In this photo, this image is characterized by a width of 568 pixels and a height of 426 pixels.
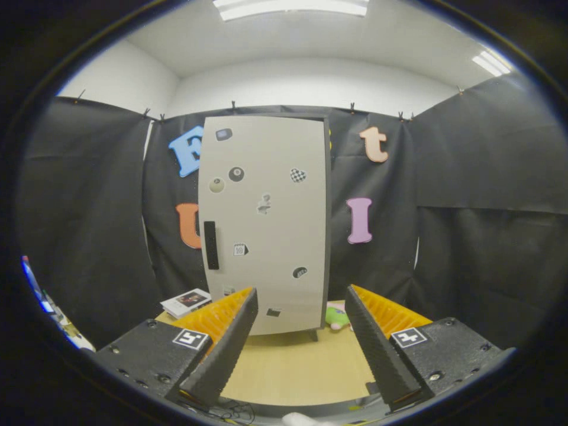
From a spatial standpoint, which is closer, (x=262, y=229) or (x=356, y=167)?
(x=262, y=229)

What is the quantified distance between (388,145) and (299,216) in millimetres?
1058

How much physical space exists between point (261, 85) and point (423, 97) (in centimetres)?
147.7

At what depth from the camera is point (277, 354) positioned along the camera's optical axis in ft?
1.833

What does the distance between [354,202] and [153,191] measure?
52.83 inches

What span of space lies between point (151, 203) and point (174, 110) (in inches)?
36.31

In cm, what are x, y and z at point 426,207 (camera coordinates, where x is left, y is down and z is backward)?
(-96.2, -5.1, -105.6)

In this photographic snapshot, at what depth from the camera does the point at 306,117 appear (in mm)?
572

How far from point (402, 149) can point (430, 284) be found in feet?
3.664

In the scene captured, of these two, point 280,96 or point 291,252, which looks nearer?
point 291,252

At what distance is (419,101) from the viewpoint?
3.680 ft

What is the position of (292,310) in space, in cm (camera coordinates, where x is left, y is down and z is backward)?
(-2.5, 38.7, -59.1)

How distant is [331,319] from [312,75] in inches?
76.56

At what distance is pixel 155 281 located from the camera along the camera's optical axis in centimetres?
106.5

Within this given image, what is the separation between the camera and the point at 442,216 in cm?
91.1

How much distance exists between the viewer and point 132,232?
0.964m

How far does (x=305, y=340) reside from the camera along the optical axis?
651 mm

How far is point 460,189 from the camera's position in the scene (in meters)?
0.730

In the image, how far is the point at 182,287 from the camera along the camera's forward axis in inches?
42.72

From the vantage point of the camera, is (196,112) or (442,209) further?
(196,112)

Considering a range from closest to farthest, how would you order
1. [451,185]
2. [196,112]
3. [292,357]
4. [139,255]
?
[292,357] → [451,185] → [139,255] → [196,112]

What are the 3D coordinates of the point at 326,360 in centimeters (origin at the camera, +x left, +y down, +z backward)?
(-14.7, 62.1, -50.0)

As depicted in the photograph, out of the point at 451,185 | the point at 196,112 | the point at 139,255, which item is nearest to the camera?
the point at 451,185
